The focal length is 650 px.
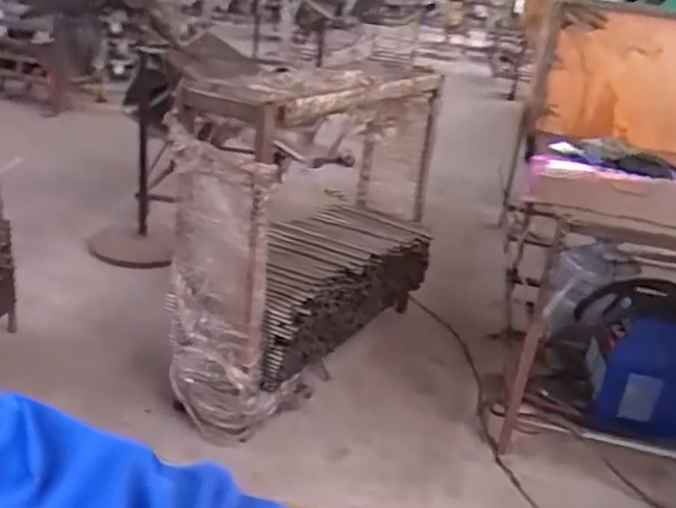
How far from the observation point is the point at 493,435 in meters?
1.827

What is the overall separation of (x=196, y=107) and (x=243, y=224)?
27.5 centimetres

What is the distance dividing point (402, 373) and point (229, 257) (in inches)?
30.69

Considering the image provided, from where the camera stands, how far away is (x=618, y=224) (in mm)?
1489

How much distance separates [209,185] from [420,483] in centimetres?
92.8

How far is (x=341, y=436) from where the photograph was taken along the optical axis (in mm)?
1779

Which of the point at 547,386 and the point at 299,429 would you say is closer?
the point at 299,429

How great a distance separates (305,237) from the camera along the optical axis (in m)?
1.872

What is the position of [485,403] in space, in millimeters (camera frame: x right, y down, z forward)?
(460, 463, 2024)

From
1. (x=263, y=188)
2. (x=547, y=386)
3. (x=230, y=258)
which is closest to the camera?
(x=263, y=188)

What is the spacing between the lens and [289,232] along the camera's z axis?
188.2 centimetres

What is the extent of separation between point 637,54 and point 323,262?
1274 millimetres

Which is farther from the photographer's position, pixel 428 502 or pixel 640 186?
pixel 640 186

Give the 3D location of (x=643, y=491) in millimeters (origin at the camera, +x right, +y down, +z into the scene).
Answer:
(806, 627, 1718)

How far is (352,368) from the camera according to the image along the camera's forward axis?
2.030 meters

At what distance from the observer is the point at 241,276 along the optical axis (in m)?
1.564

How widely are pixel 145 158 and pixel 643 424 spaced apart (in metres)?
2.056

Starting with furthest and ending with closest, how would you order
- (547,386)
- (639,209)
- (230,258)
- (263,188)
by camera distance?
(547,386), (639,209), (230,258), (263,188)

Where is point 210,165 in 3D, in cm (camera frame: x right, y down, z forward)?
(-28.5, -19.9, 146.0)

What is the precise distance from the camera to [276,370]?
1649 millimetres

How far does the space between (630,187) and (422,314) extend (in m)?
0.840

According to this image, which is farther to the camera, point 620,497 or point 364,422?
point 364,422

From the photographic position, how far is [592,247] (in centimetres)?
215.7
